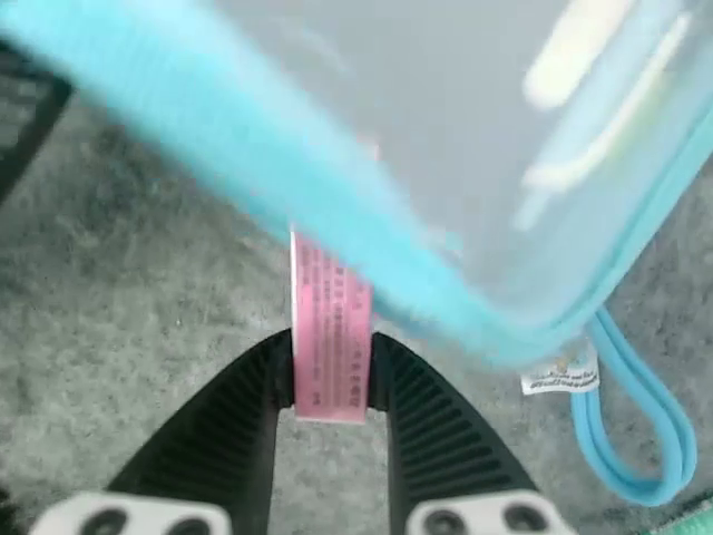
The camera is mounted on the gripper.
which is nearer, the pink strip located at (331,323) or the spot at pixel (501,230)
The pink strip located at (331,323)
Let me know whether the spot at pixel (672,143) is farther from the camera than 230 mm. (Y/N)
N
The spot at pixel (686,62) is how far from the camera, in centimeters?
Around 16.2 cm
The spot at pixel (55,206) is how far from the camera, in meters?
Around 0.173 m
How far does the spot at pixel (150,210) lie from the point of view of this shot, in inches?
Around 6.8 in
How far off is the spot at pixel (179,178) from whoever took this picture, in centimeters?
Around 17.0 cm
